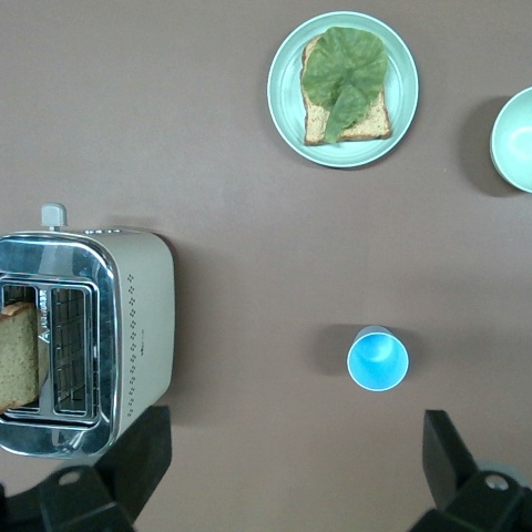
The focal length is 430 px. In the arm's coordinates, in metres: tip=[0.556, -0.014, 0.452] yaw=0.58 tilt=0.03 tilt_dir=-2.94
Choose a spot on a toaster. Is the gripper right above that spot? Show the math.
Toaster: at (98, 285)
Going straight down, the gripper lands at: (328, 289)
Offset right in the image ~ -0.237 m
Offset up in the image ~ 0.031 m
Image right, in the arm's axes = (cos(yaw), sin(yaw)) = (cos(0.58), sin(0.58)) = (0.836, 0.548)
Image up, in the arm's axes = (-sin(yaw), cos(yaw)) = (-0.548, 0.836)
Move = offset right * image right + offset up * image up = -0.237 * (0.836, 0.548) + 0.031 * (-0.548, 0.836) = (-0.215, -0.104) m
New position = tip + move = (0.556, -0.014) + (-0.215, -0.104) = (0.341, -0.118) m
Length of the move = sqrt((-0.215)**2 + (-0.104)**2) = 0.239 m
Lined up (within 0.02 m)? 0.239 >= 0.02, so no
